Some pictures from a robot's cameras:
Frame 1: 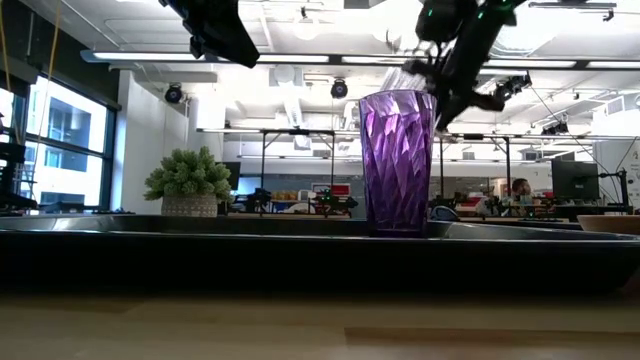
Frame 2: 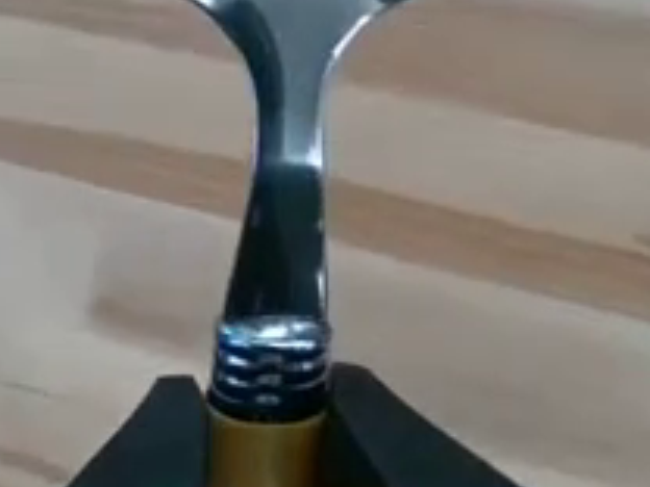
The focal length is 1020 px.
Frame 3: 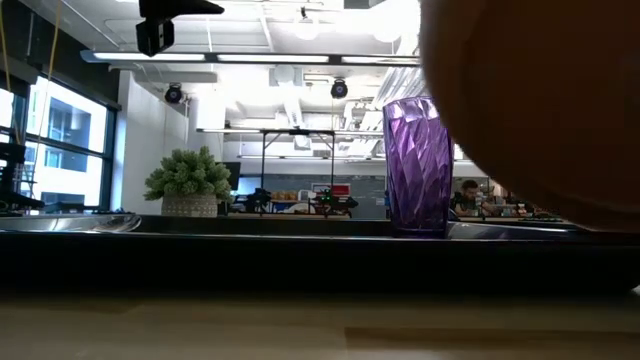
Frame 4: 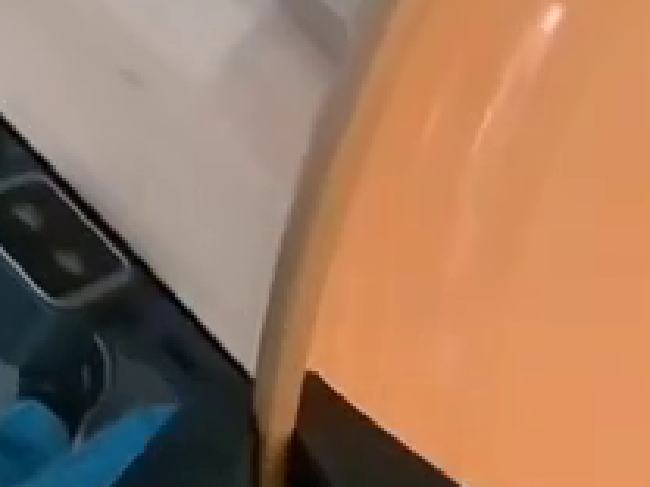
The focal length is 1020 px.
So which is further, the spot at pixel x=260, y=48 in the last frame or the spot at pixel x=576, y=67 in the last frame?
spot at pixel x=260, y=48 in the last frame
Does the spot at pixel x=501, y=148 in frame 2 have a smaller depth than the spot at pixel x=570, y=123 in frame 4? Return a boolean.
false
